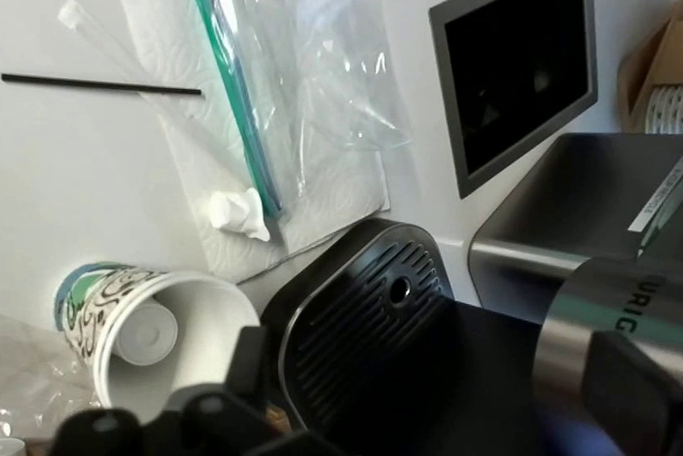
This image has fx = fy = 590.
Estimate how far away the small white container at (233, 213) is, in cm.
44.0
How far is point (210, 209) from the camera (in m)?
0.418
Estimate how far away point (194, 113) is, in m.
0.394
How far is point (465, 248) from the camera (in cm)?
62.5
